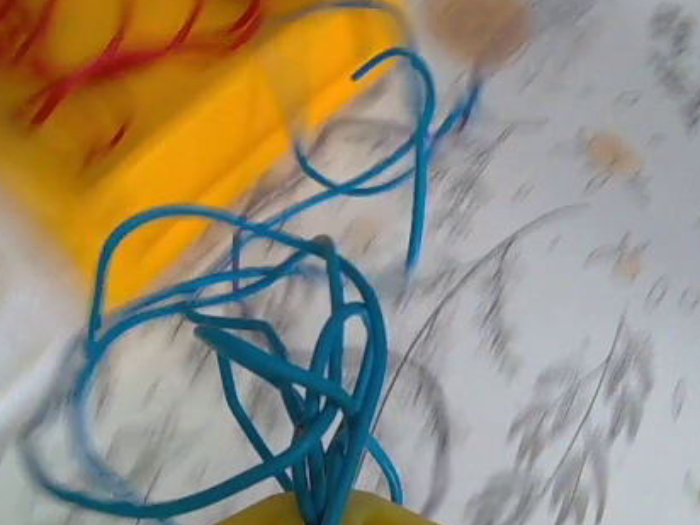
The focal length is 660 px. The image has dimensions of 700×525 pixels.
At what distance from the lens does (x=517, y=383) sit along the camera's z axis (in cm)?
20.3

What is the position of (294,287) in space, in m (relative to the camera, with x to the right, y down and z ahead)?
(-0.017, 0.008, 0.201)

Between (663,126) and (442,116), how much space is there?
0.265 feet

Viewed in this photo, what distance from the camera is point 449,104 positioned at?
231 millimetres

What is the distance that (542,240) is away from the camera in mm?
220

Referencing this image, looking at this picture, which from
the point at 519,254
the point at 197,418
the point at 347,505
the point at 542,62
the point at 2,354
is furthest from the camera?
the point at 542,62

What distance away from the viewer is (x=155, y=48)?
211 millimetres

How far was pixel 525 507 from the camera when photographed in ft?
0.627

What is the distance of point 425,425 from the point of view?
0.194m

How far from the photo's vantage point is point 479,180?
223 mm

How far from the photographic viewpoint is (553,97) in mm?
239

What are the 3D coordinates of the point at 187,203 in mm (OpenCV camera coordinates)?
(-45, -16, 181)

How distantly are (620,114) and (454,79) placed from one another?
0.061 m

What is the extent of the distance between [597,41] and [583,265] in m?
0.089

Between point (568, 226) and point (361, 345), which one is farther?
point (568, 226)

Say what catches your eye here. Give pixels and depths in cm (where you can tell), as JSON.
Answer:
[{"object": "blue cable", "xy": [303, 335]}, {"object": "yellow bin", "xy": [203, 119], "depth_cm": 16.9}, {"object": "red cable", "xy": [45, 29]}]

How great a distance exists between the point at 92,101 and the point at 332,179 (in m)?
0.079

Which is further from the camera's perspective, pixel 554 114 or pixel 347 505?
pixel 554 114
